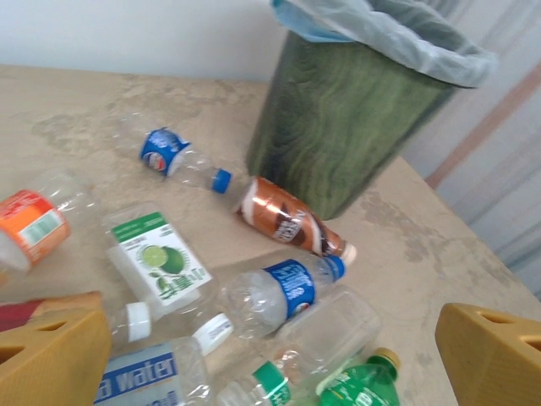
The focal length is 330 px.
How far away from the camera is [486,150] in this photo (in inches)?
25.49

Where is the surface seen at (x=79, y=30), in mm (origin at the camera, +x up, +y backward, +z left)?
(259, -495, 285)

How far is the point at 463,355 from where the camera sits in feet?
0.265

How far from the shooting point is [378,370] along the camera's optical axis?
32.4cm

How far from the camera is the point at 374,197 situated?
1.898 ft

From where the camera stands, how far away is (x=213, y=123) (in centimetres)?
54.8

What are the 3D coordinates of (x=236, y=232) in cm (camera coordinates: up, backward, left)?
(-3.9, -41.2, 3.8)

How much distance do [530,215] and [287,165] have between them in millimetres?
497

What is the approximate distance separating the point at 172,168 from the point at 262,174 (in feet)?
0.407

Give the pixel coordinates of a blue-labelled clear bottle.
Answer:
[270, 296]

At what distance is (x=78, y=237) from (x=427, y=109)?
0.383 meters

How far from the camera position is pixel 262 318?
30.0 cm

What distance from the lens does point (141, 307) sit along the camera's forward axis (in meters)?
0.269

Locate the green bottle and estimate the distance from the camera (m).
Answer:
(359, 385), 0.300 m

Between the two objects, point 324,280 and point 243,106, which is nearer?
point 324,280

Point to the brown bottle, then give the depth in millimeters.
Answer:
(287, 222), 390 millimeters

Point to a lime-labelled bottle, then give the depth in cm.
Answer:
(156,258), 30.4 cm

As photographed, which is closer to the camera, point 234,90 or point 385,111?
point 385,111

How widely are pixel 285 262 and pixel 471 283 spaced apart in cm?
35.5

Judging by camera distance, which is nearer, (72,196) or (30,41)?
(72,196)

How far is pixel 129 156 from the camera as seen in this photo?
1.418 ft

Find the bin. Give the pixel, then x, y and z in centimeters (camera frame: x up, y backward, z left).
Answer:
[338,127], at (8.1, -36.2, -7.8)
